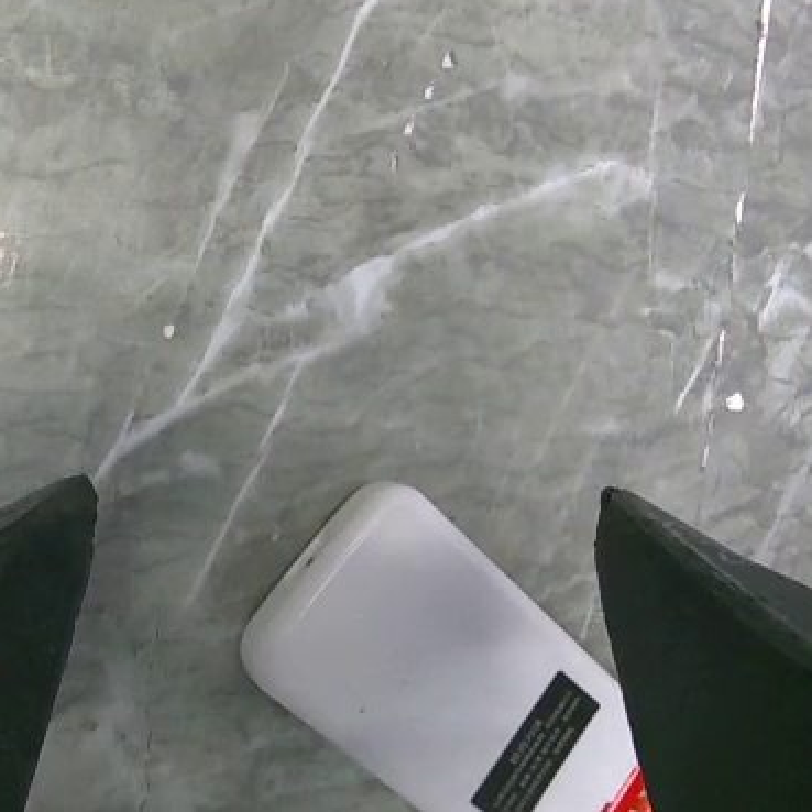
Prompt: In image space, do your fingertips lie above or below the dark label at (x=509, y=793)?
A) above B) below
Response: A)

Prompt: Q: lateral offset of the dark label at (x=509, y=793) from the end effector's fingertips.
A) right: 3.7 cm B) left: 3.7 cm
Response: A)

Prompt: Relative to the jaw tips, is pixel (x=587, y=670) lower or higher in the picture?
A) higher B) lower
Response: B)

